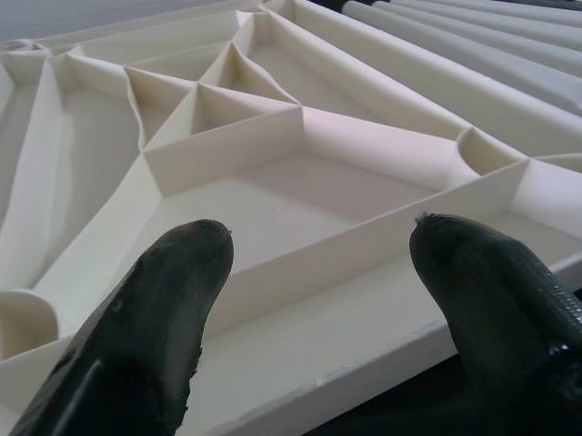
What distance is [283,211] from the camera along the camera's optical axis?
0.188 metres

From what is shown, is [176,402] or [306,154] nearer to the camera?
[176,402]

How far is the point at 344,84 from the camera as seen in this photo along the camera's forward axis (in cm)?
27.1

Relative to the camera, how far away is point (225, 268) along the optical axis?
0.311ft

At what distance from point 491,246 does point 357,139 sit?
141mm

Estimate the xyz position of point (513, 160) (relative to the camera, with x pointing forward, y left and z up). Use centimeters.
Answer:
(17.0, -10.3, 2.6)

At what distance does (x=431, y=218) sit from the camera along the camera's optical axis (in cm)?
9.3

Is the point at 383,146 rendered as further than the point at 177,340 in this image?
Yes

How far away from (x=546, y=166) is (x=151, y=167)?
19.5 centimetres

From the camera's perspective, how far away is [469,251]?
0.244ft

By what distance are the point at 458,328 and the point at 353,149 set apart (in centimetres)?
14.0

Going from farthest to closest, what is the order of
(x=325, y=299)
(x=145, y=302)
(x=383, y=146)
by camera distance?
(x=383, y=146), (x=325, y=299), (x=145, y=302)

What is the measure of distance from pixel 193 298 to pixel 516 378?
6.0 cm

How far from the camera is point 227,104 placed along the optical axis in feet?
0.804

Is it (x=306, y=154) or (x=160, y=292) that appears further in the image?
(x=306, y=154)

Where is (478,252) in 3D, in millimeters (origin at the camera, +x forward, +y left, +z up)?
(72, -37, -7)

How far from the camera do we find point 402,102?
0.744ft

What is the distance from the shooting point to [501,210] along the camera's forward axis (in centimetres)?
16.8

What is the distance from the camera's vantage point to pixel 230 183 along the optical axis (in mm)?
211

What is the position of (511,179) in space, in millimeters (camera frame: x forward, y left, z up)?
(166, -100, 17)

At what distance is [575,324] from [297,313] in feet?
0.292

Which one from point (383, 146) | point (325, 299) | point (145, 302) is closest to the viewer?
point (145, 302)

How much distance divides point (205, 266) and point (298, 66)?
278 mm
